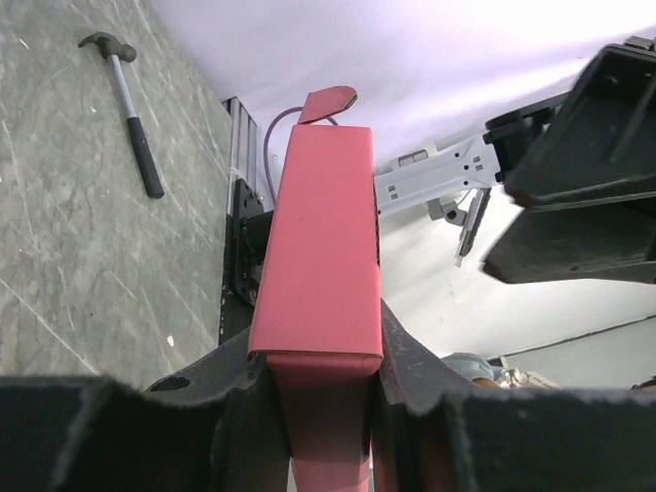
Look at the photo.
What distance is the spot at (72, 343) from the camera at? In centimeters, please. About 31 cm
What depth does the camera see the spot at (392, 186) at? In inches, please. About 21 in
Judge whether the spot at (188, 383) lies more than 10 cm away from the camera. Nope
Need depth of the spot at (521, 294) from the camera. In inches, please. About 76 in
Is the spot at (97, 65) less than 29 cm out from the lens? Nope
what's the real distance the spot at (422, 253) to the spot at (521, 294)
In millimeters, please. About 673 mm
